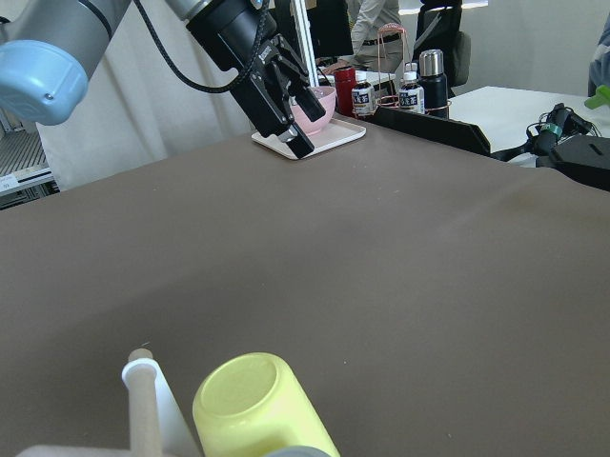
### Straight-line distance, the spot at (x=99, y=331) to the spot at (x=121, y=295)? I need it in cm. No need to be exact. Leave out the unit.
8

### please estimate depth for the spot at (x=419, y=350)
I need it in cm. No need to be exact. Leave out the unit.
45

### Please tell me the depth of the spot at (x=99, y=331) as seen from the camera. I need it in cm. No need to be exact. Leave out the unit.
59

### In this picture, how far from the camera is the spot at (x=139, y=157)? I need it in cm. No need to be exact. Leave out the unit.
182

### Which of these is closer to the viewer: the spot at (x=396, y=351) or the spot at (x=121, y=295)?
spot at (x=396, y=351)

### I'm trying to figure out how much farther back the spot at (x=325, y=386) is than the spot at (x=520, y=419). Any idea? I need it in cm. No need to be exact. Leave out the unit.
7

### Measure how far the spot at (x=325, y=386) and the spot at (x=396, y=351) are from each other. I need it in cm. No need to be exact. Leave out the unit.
8

